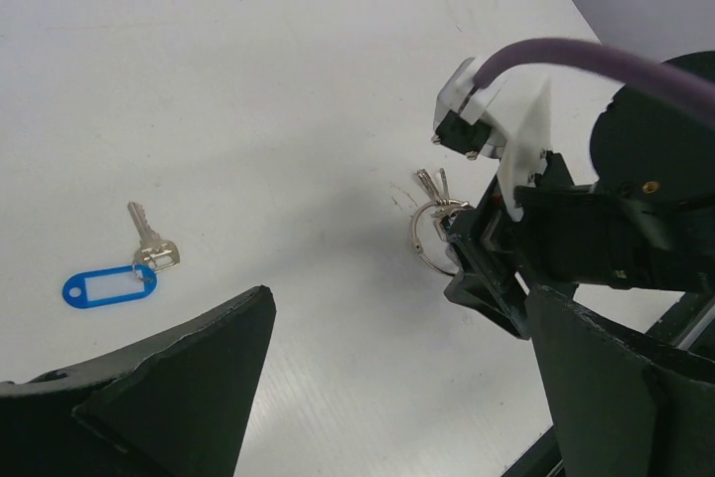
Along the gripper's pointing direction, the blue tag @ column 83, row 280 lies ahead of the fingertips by 7 centimetres.
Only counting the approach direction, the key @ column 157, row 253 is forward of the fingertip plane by 9 centimetres.
